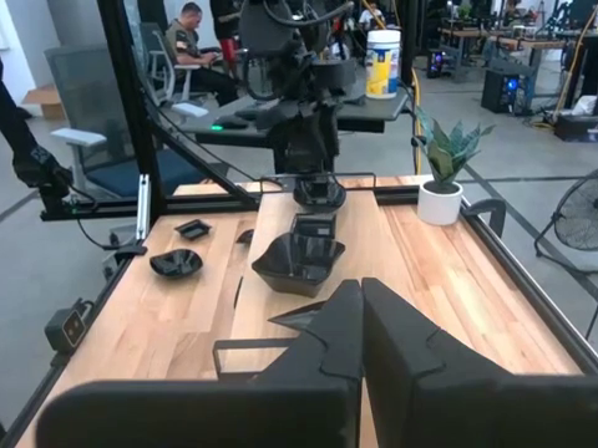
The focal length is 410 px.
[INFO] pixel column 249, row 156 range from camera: 313.4 cm
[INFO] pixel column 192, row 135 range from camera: 140.9 cm
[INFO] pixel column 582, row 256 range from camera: 217.1 cm
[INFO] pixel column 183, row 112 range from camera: 198.9 cm
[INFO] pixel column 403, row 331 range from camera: 7.3 cm
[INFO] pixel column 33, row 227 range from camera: 272.4 cm
